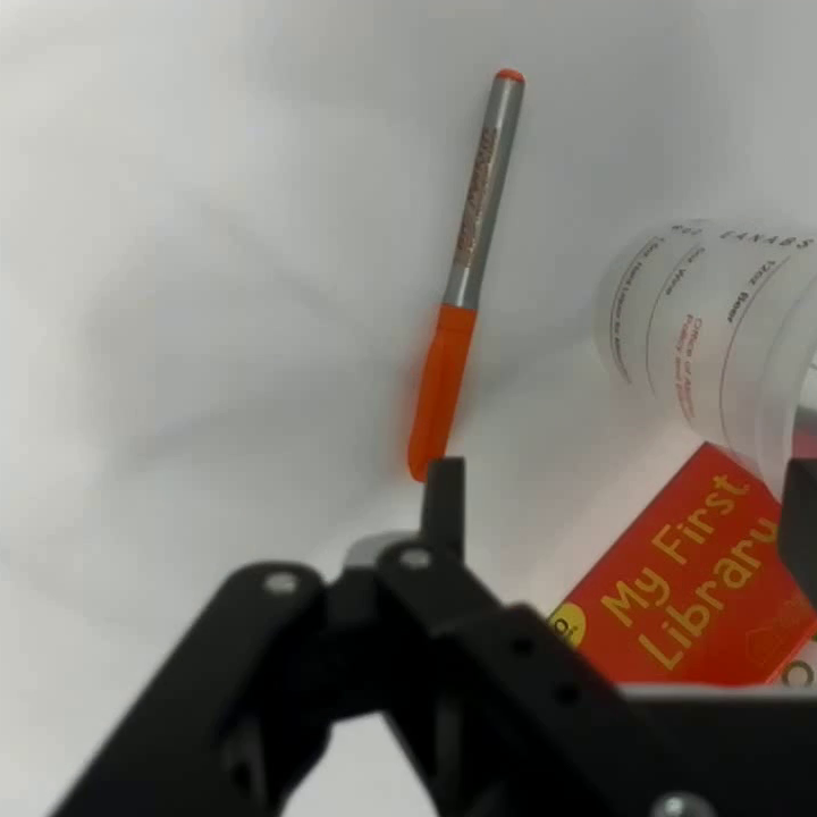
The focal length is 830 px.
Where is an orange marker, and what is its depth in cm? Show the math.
Position in the image: (506, 92)
Opposite edges: (418, 480), (511, 71)
Size in pixels = √((511 - 418)² + (480 - 71)²) = 419 px
Real size ≈ 14.1 cm
Depth = focal length × real size / size in pixels = 830 × 14.1 / 419 = 27.9 cm
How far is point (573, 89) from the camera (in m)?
0.280
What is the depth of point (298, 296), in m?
0.264
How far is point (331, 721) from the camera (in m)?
0.119
